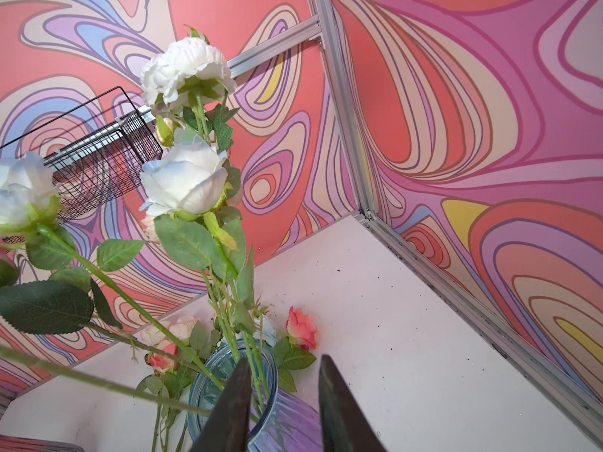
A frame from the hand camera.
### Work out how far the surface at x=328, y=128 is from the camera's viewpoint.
Maybe 663 mm.

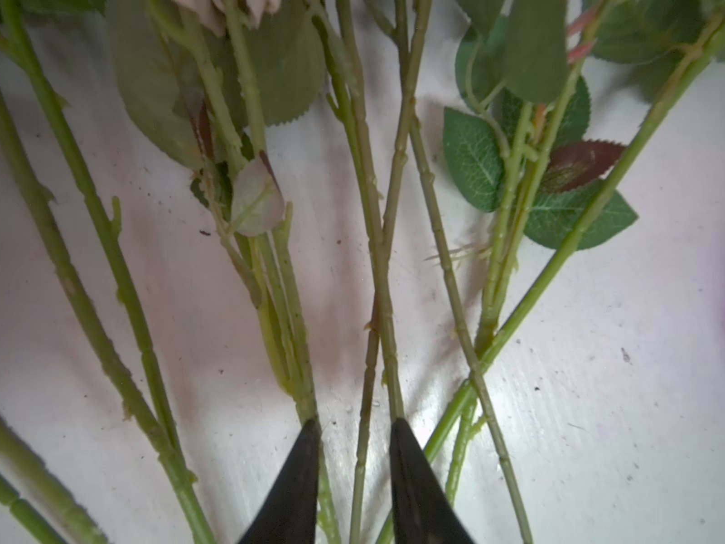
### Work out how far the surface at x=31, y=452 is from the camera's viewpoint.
Maybe 120 mm.

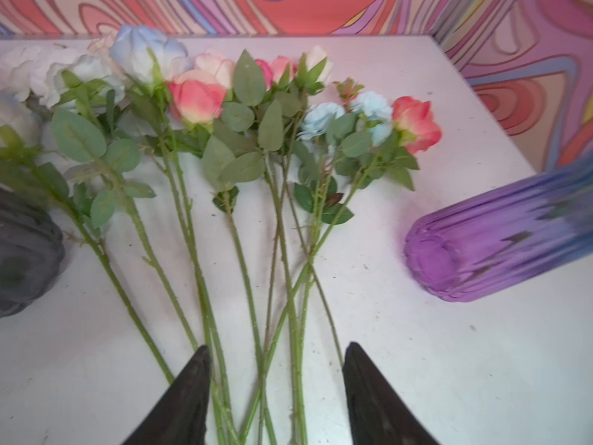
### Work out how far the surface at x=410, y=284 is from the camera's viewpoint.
Maybe 330 mm.

